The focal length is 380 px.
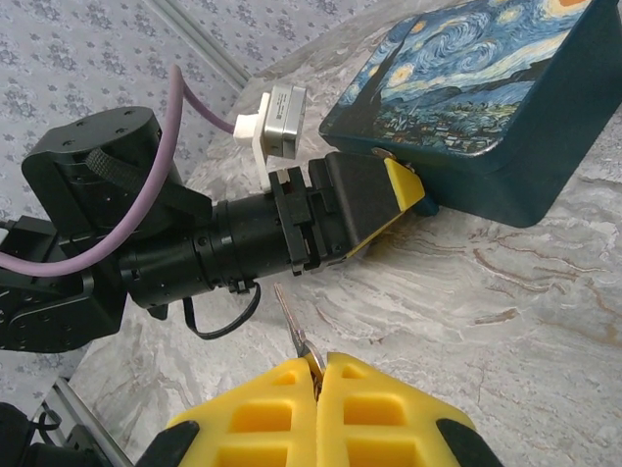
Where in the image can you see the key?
(288, 313)

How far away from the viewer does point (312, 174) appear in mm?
235

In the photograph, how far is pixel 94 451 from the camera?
1.388ft

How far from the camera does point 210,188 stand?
65.4cm

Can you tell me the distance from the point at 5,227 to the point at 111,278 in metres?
0.077

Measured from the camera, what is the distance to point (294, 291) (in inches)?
13.91

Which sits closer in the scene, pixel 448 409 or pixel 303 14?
pixel 448 409

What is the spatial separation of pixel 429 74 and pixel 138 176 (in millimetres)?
196

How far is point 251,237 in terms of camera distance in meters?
0.238

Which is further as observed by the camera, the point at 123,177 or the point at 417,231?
the point at 417,231

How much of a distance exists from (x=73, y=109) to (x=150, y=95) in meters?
0.150

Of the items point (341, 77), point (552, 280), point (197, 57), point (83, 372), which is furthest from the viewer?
point (197, 57)

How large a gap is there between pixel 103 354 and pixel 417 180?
1.814 ft

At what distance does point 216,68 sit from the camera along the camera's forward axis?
0.895m

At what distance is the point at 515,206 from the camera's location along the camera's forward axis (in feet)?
0.730

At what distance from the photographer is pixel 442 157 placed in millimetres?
211

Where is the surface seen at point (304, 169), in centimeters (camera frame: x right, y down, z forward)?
(-0.9, -7.9, 46.9)

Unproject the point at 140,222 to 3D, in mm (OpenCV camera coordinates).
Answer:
(-89, -6, 198)
